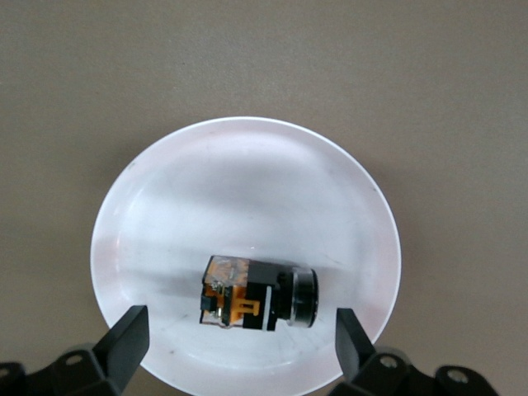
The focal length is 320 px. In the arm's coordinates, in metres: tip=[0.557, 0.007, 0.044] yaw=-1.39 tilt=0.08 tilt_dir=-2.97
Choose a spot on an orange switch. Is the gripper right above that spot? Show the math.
Orange switch: pixel (256, 298)
Going straight down, the gripper lands at: (246, 303)
Error right in the image: about 0.006 m
Error up in the image: about 0.003 m
Image right, in the arm's axes = (cos(yaw), sin(yaw)) = (cos(-1.39), sin(-1.39)) = (0.180, -0.984)
Image up, in the arm's axes = (-sin(yaw), cos(yaw)) = (0.984, 0.180)
Move = error right * image right + error up * image up = 0.006 * (0.180, -0.984) + 0.003 * (0.984, 0.180) = (0.004, -0.005) m
Target = tip + move = (0.557, 0.007) + (0.004, -0.005) = (0.561, 0.002) m
Length of the move = sqrt(0.004^2 + (-0.005)^2) = 0.006 m
Lined up (within 0.02 m)? 0.006 < 0.02, so yes
